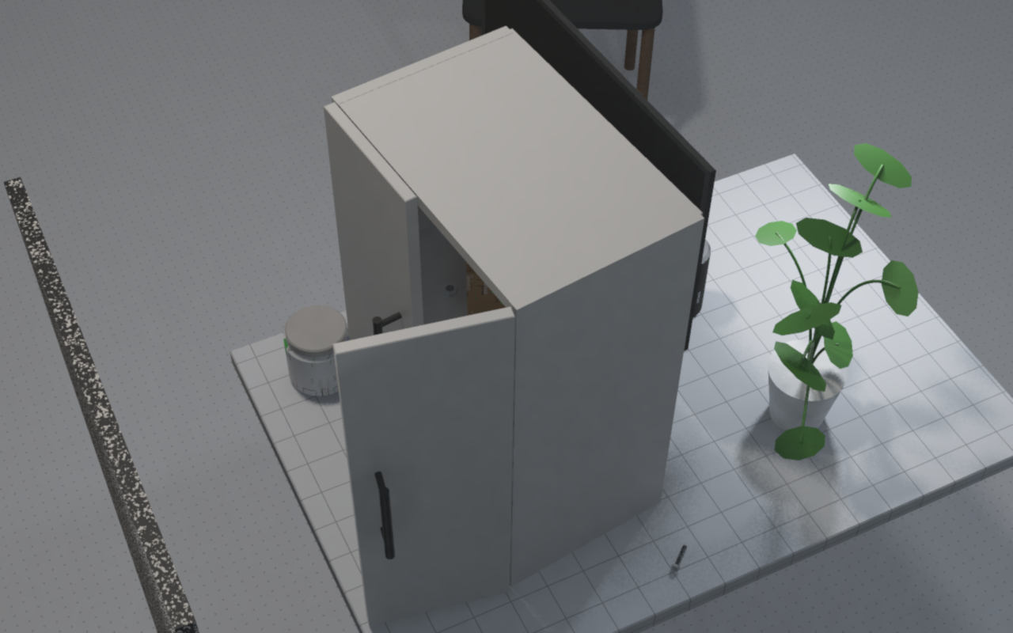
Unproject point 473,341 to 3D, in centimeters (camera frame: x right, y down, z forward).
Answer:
(-3.2, 2.4, 145.1)

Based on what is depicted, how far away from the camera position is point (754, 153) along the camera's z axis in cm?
363.7

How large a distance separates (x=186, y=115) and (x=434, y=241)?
2030mm

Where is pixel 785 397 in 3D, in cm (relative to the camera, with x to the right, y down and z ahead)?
(36.1, 10.5, 193.1)

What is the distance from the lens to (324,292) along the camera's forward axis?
3330mm

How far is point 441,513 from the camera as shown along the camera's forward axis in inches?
65.39

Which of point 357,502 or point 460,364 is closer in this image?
point 460,364

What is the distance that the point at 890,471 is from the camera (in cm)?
195.6

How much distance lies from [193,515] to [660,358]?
1535 mm

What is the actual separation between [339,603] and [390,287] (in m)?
1.267

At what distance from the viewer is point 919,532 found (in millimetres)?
2932

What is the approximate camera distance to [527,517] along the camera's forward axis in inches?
68.57

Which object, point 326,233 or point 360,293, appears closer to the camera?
point 360,293

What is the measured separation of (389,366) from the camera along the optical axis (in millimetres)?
1444

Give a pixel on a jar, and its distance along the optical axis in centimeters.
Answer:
[314,348], 195.9 centimeters

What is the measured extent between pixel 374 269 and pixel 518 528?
0.347 m

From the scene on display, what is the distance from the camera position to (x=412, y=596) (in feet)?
5.829

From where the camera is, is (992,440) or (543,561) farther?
(992,440)
